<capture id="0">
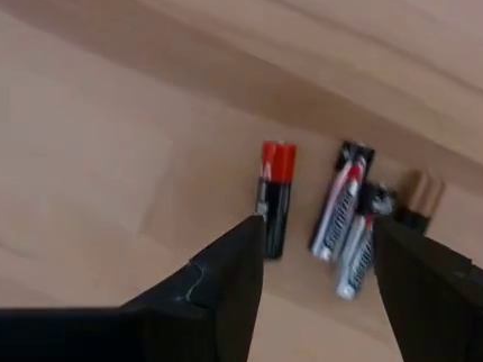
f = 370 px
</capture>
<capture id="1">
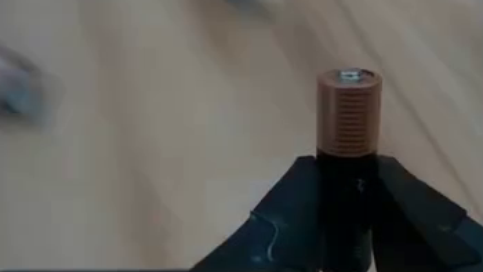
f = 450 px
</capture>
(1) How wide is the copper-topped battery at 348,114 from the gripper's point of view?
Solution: 0.014m
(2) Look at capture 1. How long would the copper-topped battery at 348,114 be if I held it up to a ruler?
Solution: 0.020m
